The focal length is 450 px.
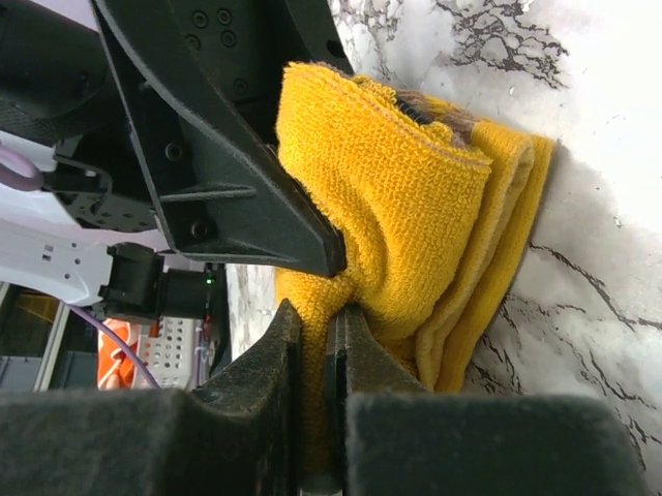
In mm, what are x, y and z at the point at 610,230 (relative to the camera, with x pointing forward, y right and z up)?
(106, 68, 4)

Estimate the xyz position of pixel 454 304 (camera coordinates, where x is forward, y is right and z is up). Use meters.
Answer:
(0.130, 0.036, -0.017)

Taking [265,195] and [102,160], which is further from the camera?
[102,160]

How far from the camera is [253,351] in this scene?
97mm

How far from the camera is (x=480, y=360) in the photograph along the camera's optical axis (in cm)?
14.1

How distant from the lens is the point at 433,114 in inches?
5.12

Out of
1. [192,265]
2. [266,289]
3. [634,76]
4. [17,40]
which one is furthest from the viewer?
[192,265]

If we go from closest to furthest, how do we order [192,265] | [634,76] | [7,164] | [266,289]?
[634,76]
[7,164]
[266,289]
[192,265]

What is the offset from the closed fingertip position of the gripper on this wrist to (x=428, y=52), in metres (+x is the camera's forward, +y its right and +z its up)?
(0.046, 0.045, 0.105)

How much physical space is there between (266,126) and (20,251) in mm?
373

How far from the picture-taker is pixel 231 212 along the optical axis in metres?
0.157

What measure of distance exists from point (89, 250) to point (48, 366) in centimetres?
242.4

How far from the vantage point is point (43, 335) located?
2.713 metres

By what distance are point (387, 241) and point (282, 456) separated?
58mm

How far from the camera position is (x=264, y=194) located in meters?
0.135

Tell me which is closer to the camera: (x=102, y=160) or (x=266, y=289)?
(x=102, y=160)

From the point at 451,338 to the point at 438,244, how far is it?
0.138ft

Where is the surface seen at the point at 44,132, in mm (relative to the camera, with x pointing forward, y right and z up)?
(229, -145, 58)

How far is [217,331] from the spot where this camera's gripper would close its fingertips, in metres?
0.411

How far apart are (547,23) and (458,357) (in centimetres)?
10.7

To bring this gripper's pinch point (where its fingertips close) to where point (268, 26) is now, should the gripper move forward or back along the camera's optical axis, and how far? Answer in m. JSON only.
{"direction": "forward", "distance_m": 0.028}

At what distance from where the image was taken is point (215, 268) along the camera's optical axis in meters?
0.593

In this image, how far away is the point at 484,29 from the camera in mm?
162

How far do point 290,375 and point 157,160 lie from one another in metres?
0.099

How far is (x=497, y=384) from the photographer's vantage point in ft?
0.435

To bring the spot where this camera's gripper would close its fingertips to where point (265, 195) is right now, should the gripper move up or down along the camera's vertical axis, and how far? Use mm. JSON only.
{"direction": "up", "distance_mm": 35}

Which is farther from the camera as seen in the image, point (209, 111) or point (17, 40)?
point (17, 40)
